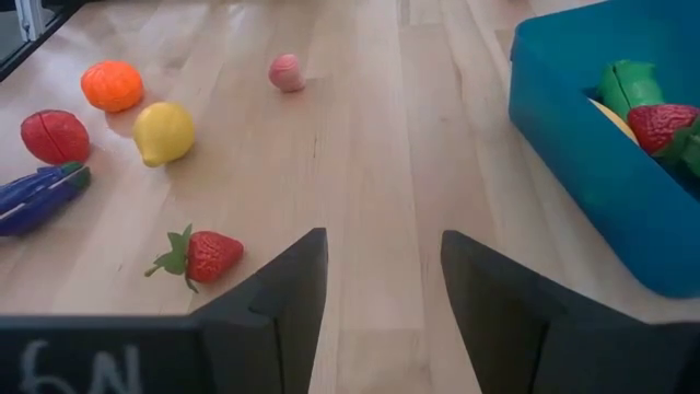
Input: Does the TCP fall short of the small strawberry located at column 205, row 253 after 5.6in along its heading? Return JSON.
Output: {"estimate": false}
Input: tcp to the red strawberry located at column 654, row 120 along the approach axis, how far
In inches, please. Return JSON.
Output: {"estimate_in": 4.3}
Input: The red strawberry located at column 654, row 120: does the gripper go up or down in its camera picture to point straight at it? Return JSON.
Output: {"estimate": "up"}
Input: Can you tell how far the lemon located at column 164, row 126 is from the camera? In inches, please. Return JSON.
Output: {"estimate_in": 10.8}
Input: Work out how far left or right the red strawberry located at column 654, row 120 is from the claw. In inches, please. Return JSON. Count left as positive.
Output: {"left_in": -6.5}
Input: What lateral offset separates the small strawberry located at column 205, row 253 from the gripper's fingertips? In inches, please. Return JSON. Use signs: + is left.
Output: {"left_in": 3.8}
